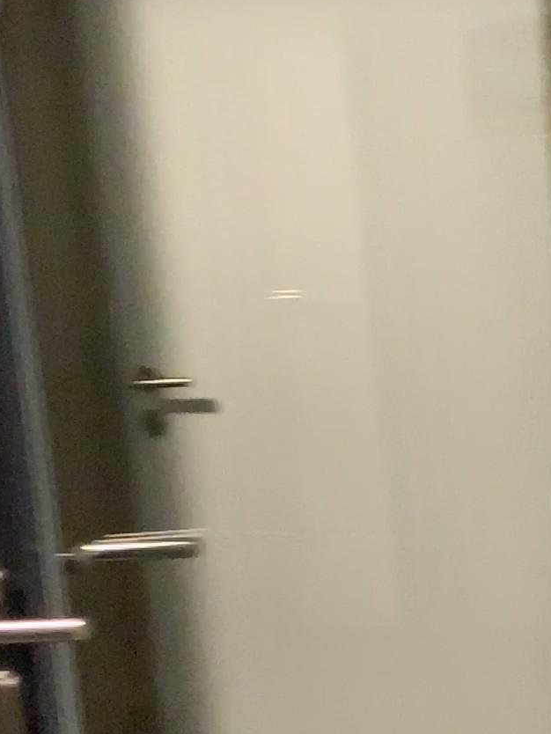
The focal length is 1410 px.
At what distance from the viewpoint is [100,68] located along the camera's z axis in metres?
2.59

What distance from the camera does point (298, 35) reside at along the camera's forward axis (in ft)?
7.94

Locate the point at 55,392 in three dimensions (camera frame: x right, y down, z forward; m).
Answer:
(-0.41, 0.05, 2.67)

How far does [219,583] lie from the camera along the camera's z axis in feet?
8.84

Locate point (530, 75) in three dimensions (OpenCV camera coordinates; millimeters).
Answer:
(416, -479, 2267)

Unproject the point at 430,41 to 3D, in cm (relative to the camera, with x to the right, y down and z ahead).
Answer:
(26, -54, 232)

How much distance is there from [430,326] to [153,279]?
54 cm

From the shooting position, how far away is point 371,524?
2.53 metres

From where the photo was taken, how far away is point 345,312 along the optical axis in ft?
8.12

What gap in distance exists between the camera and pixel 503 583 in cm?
244

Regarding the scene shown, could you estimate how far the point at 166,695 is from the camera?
9.18 feet

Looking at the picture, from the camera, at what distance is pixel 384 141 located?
2.39m

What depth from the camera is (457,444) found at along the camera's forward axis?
2.43m
